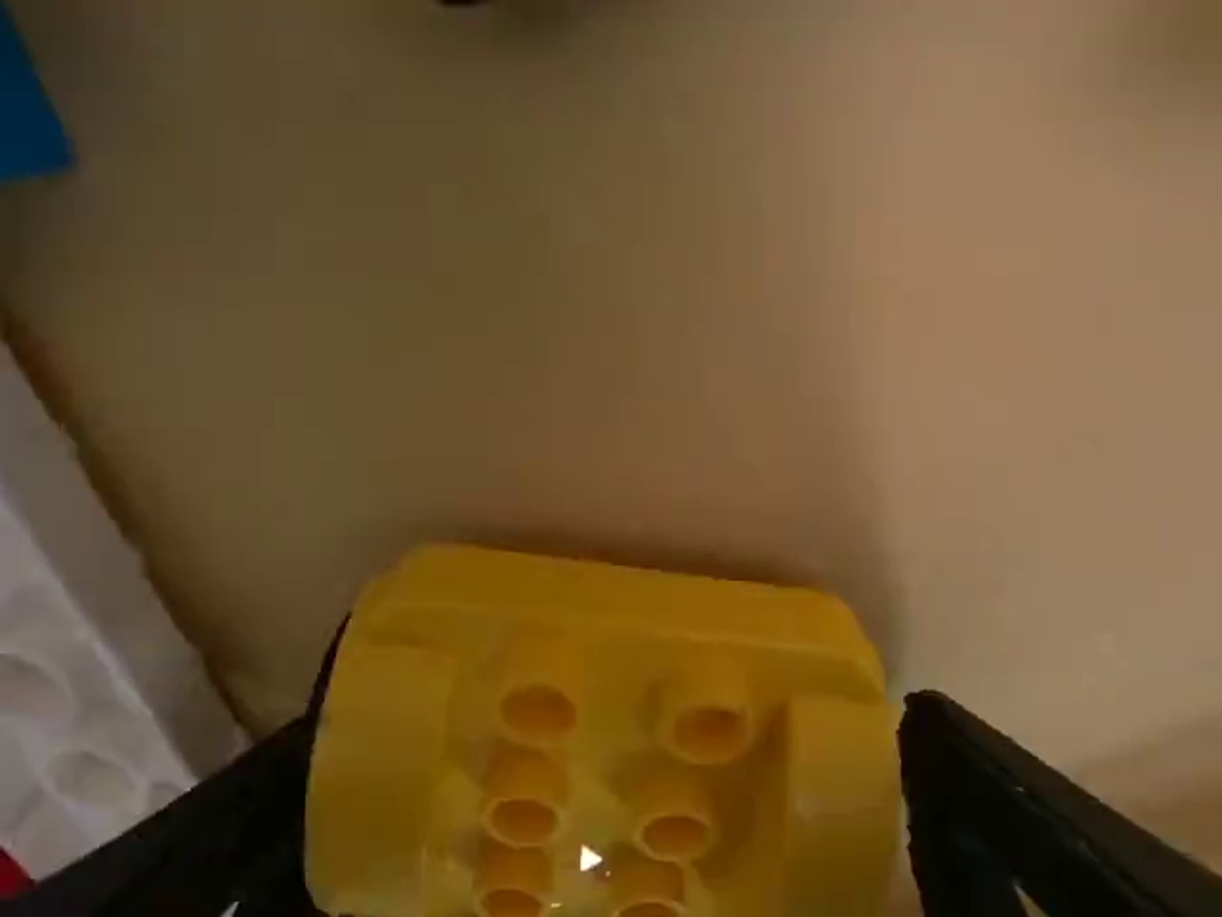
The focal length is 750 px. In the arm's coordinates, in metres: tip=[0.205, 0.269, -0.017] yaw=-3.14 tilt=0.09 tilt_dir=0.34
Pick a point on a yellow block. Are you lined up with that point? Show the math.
Yellow block: pixel (558, 736)
Going straight down, the gripper lands at: (631, 736)
Gap right in the image ≈ -0.005 m
Gap up in the image ≈ 0.022 m
Image right, in the arm's axes = (cos(yaw), sin(yaw)) = (cos(-3.14), sin(-3.14)) = (-1.000, -0.002)
Image up, in the arm's axes = (-sin(yaw), cos(yaw)) = (0.002, -1.000)
Move = gap right · image right + gap up · image up = -0.005 · (-1.000, -0.002) + 0.022 · (0.002, -1.000) = (0.005, -0.022) m
Goal = tip + move = (0.205, 0.269) + (0.005, -0.022) = (0.210, 0.247) m
Distance to move = √(0.005² + (-0.022)²) = 0.023 m
Lined up (within 0.02 m)? 0.023 ≥ 0.02, so no
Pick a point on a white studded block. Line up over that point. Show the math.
White studded block: pixel (117, 721)
Going straight down, the gripper lands at: (631, 736)
Gap right in the image ≈ -0.063 m
Gap up in the image ≈ 0.006 m
Image right, in the arm's axes = (cos(yaw), sin(yaw)) = (cos(-3.14), sin(-3.14)) = (-1.000, -0.002)
Image up, in the arm's axes = (-sin(yaw), cos(yaw)) = (0.002, -1.000)
Move = gap right · image right + gap up · image up = -0.063 · (-1.000, -0.002) + 0.006 · (0.002, -1.000) = (0.063, -0.006) m
Goal = tip + move = (0.205, 0.269) + (0.063, -0.006) = (0.268, 0.263) m
Distance to move = √(0.063² + (-0.006)²) = 0.063 m
Lined up to begin with (within 0.02 m)? 0.063 ≥ 0.02, so no
